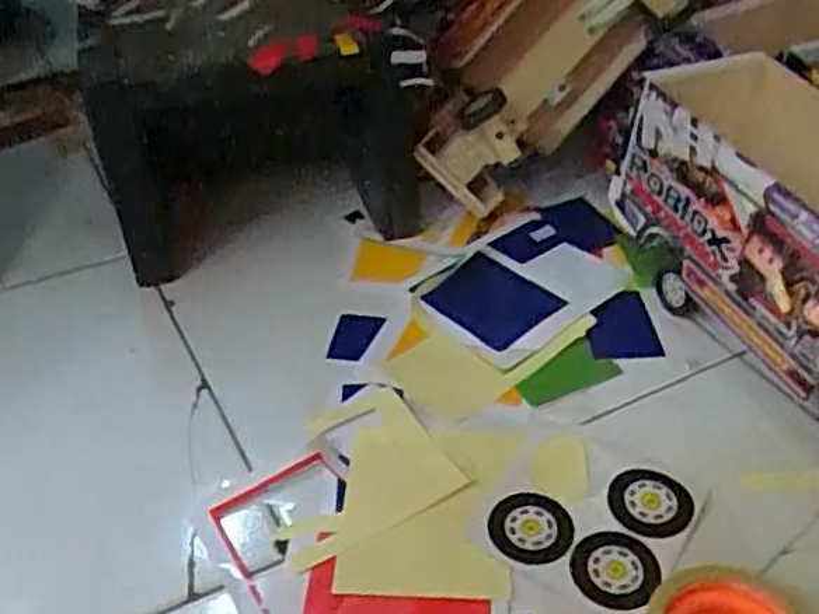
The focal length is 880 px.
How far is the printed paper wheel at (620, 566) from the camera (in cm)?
57.6
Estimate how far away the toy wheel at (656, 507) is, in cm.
61.4
